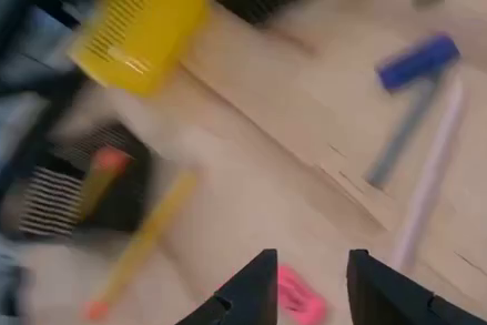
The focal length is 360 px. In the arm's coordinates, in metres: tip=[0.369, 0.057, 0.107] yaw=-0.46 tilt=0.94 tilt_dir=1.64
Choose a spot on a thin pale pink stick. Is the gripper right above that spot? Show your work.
Thin pale pink stick: at (424, 197)
Where the gripper would land: (420, 306)
Error right in the picture: about 0.012 m
Error up in the picture: about 0.061 m
Picture right, in the arm's axes = (cos(yaw), sin(yaw)) = (cos(-0.46), sin(-0.46)) = (0.896, -0.444)
Picture up, in the arm's axes = (-sin(yaw), cos(yaw)) = (0.444, 0.896)
Move = error right * picture right + error up * picture up = 0.012 * (0.896, -0.444) + 0.061 * (0.444, 0.896) = (0.038, 0.049) m
New position = tip + move = (0.369, 0.057) + (0.038, 0.049) = (0.407, 0.106) m
Length of the move = sqrt(0.038^2 + 0.049^2) = 0.062 m
Lined up (within 0.02 m)? 0.062 >= 0.02, so no
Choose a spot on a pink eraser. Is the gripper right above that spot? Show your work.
Pink eraser: at (301, 301)
Where the gripper would land: (420, 306)
Error right in the picture: about -0.069 m
Error up in the picture: about 0.007 m
Picture right, in the arm's axes = (cos(yaw), sin(yaw)) = (cos(-0.46), sin(-0.46)) = (0.896, -0.444)
Picture up, in the arm's axes = (-sin(yaw), cos(yaw)) = (0.444, 0.896)
Move = error right * picture right + error up * picture up = -0.069 * (0.896, -0.444) + 0.007 * (0.444, 0.896) = (-0.059, 0.037) m
New position = tip + move = (0.369, 0.057) + (-0.059, 0.037) = (0.310, 0.094) m
Length of the move = sqrt((-0.059)^2 + 0.037^2) = 0.070 m
Lined up (within 0.02 m)? 0.070 >= 0.02, so no
